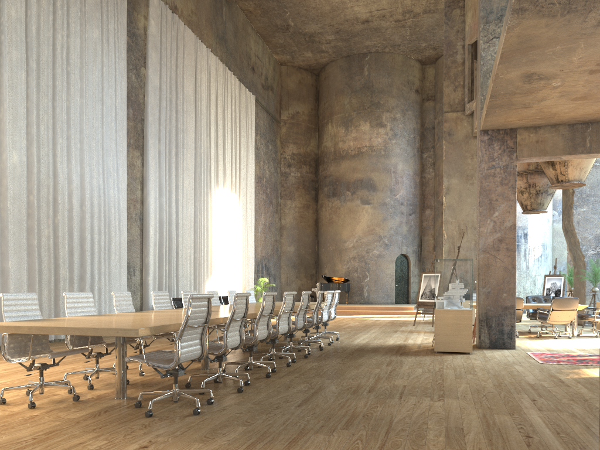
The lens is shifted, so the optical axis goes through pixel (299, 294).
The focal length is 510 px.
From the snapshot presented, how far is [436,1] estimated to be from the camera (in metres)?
18.8

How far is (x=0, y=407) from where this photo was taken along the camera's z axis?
461cm

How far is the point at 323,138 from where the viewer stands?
24530 millimetres

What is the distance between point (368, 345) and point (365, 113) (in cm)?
1624

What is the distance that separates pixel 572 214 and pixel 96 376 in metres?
13.7

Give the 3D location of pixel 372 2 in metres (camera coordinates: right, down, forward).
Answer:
(2.65, -10.73, 18.89)

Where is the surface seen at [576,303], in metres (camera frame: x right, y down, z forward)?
(5.79, 0.18, 10.77)

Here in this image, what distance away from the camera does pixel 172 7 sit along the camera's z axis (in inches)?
571

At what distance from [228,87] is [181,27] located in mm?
3325

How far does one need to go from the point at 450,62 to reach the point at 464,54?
1.54 feet

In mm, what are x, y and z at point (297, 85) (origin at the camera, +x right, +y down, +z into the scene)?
(-126, -9952, 24543)

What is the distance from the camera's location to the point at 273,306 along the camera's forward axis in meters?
6.48

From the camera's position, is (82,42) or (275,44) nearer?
(82,42)

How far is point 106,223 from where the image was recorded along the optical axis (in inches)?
447

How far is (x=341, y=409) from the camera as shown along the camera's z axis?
4.55 m

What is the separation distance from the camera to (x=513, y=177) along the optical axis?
8961 millimetres

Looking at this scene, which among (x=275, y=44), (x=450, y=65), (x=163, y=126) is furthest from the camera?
(x=275, y=44)

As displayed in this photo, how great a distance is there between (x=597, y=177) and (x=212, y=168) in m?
11.4

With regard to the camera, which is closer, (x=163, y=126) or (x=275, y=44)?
(x=163, y=126)

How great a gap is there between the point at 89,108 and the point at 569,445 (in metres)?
10.9

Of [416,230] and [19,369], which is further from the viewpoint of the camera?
[416,230]

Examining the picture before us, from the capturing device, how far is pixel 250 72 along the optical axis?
20.4 metres

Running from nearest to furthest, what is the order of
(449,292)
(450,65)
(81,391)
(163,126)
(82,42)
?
(81,391) → (82,42) → (163,126) → (450,65) → (449,292)
